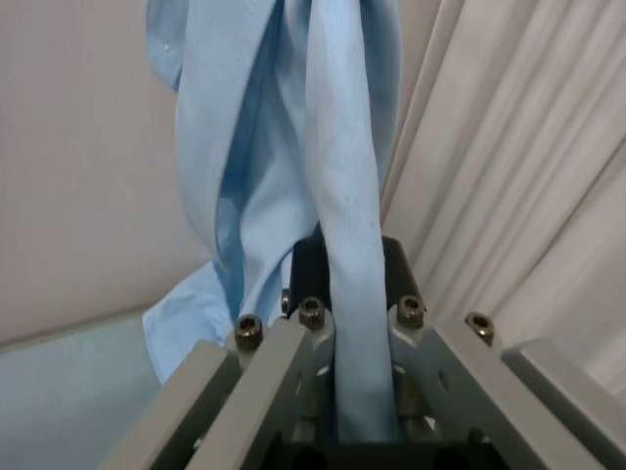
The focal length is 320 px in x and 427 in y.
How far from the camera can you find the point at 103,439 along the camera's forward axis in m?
0.512

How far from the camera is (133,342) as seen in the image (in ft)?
1.902

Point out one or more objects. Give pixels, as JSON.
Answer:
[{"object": "shirt", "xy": [284, 147]}]
